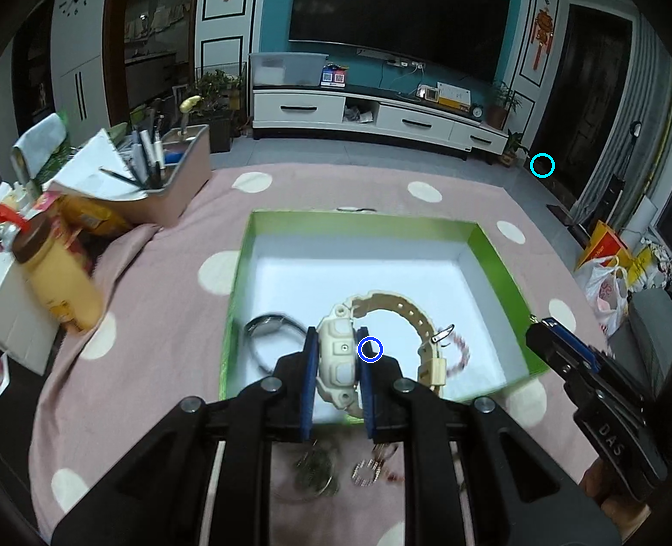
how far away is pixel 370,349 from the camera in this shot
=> Roughly 0.100 m
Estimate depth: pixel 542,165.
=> Roughly 2.014 m
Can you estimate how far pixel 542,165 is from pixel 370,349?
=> Roughly 3.136 m
